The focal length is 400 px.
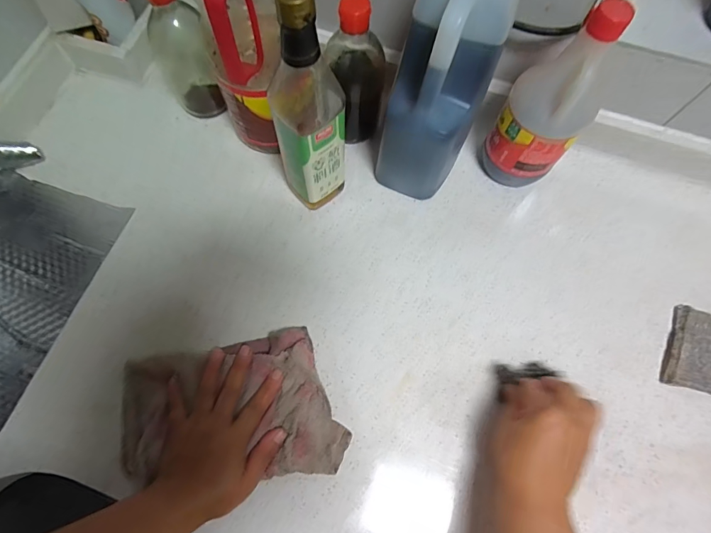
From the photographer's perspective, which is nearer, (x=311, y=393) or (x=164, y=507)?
(x=164, y=507)

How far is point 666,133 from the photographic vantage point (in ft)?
1.68

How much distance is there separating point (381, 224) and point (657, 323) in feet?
1.12

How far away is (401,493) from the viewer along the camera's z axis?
41.1 centimetres

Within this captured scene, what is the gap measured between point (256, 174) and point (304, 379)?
0.894 feet

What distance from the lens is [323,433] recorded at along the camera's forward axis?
41.1 cm

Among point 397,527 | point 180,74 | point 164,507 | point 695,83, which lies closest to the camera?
point 164,507

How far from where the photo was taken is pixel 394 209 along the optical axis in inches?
20.26

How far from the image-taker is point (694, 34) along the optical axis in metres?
0.45

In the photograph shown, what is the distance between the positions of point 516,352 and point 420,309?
0.383ft

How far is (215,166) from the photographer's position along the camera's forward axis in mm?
525

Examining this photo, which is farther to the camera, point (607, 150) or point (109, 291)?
point (607, 150)

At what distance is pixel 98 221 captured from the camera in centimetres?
50.2

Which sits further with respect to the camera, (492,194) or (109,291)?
(492,194)

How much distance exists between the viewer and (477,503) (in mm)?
411

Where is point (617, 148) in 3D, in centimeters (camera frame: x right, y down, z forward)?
(35.1, -15.8, 55.4)

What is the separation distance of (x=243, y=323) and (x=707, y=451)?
516 mm

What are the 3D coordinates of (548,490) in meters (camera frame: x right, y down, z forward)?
(0.161, 0.187, 0.342)

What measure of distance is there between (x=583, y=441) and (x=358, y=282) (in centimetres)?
26.8

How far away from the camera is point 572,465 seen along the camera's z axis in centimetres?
36.2

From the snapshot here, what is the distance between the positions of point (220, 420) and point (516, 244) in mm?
399

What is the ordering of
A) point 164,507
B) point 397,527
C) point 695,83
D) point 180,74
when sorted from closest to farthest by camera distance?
point 164,507, point 397,527, point 695,83, point 180,74

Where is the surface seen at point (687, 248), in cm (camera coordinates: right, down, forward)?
(41.0, -2.3, 51.5)
